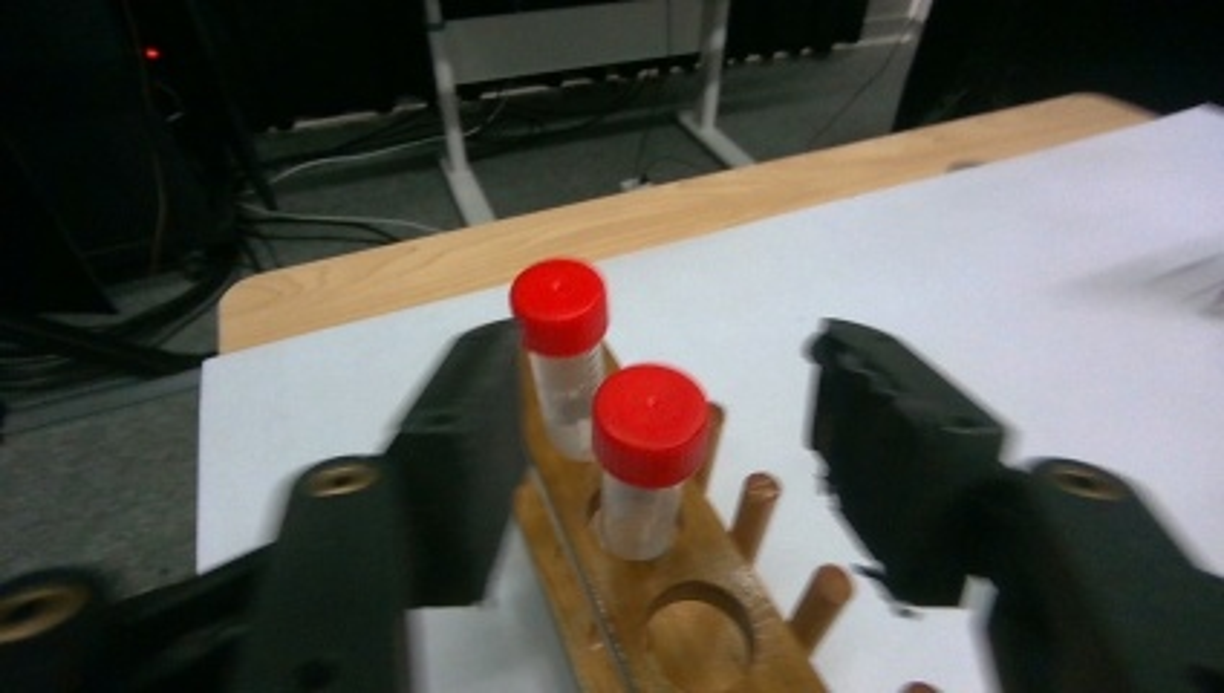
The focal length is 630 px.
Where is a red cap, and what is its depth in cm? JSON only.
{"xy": [650, 411], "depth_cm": 11.0}
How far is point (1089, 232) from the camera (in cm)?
40.1
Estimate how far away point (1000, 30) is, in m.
1.27
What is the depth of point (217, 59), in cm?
114.0
